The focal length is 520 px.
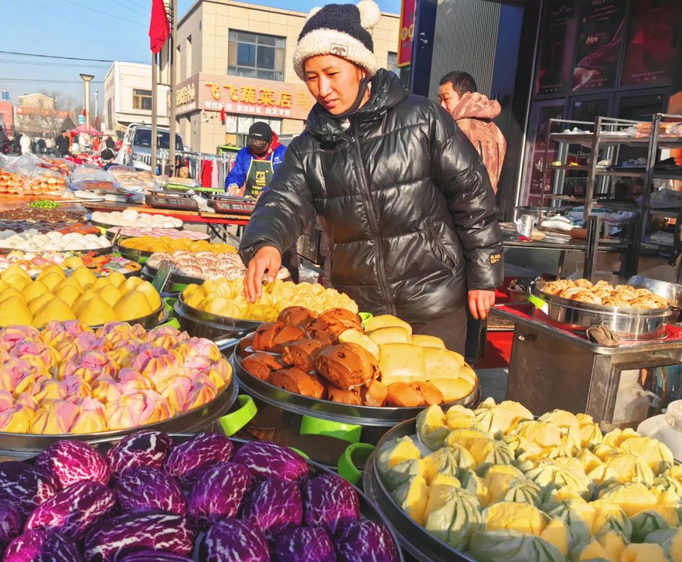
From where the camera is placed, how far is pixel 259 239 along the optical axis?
1959mm

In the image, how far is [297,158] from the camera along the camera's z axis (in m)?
2.31

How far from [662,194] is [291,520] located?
5.81 meters

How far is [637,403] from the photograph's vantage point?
2254 millimetres

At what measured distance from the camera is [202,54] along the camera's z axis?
27.2 metres

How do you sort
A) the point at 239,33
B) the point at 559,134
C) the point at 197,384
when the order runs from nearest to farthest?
the point at 197,384 → the point at 559,134 → the point at 239,33

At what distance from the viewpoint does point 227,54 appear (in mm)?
27750

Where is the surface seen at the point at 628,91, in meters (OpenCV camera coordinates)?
(4.35, -2.88, 7.86)

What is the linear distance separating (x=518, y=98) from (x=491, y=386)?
24.5ft

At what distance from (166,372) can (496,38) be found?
10778 millimetres

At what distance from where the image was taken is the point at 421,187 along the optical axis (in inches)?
87.1

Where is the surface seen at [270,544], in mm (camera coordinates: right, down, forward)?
(-107, 401, 789)

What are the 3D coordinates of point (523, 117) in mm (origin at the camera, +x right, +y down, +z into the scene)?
(3449, -3102, 9812)

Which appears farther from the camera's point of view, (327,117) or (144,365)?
(327,117)

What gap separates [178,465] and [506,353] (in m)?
4.27

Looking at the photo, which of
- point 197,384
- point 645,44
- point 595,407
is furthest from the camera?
point 645,44

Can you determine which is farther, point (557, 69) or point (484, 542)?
point (557, 69)

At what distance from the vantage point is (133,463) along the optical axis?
3.06 ft

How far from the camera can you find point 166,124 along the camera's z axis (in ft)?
125

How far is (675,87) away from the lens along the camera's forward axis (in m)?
7.02

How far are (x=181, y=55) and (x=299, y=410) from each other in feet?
116

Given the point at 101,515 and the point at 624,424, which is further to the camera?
the point at 624,424

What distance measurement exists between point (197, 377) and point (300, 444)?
31cm
